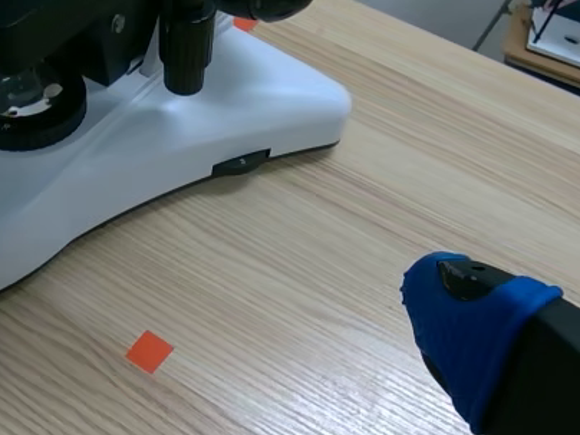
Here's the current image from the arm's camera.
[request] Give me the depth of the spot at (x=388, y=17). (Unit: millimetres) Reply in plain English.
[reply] The spot at (x=388, y=17) is at a depth of 556 millimetres.
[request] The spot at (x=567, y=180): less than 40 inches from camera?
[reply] Yes.
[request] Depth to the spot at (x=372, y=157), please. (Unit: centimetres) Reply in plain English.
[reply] Along the camera's viewing axis, the spot at (x=372, y=157) is 43.1 centimetres out.
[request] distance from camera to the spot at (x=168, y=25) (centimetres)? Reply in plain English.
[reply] The depth of the spot at (x=168, y=25) is 27.7 centimetres.
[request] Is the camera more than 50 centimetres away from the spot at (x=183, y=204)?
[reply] No.
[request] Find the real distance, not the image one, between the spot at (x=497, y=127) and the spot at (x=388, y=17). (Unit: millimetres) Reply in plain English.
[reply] The straight-line distance between the spot at (x=497, y=127) and the spot at (x=388, y=17) is 157 millimetres.
